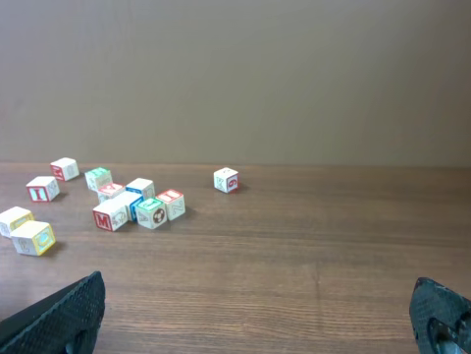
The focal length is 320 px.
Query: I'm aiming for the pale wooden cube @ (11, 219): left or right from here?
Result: left
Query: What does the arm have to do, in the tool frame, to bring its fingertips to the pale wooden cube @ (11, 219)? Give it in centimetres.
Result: left: 31.9 centimetres, then down: 14.8 centimetres, then forward: 27.1 centimetres
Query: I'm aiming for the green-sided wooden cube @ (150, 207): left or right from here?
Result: left
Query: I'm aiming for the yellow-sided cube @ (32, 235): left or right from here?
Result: left
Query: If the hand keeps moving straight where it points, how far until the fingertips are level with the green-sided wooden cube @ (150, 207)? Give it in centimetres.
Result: roughly 30.0 centimetres
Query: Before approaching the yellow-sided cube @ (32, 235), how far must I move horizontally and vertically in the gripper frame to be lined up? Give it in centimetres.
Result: left: 27.0 centimetres, then down: 14.9 centimetres
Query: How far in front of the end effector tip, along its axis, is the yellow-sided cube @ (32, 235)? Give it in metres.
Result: roughly 0.238 metres
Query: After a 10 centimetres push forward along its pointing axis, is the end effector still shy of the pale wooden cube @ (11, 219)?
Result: yep
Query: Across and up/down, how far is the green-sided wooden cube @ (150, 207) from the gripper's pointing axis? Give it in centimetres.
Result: left: 14.7 centimetres, then down: 14.6 centimetres
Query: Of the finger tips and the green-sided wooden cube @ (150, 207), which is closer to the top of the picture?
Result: the green-sided wooden cube @ (150, 207)
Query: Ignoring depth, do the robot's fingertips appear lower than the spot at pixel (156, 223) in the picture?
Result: yep
